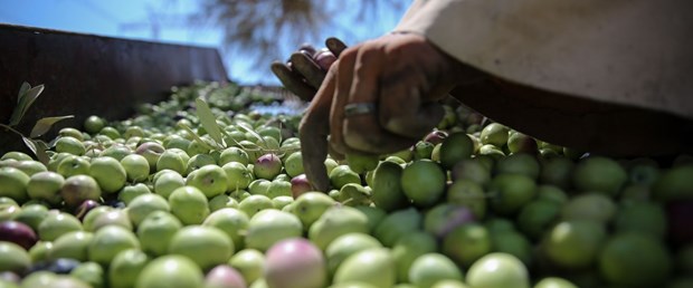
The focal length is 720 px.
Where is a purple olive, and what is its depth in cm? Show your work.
Position in the image: (56, 266)
Edge pixels: (29, 268), (79, 264)
Span in the image = sqrt((79 - 29)**2 + (268 - 264)**2) = 50 px
True span ~ 1.9 cm
Depth = focal length * true span / span in the image = 720 * 1.9 / 50 = 27.4 cm
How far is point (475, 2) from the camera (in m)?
0.29
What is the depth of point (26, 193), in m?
0.34
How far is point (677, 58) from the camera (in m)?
0.28
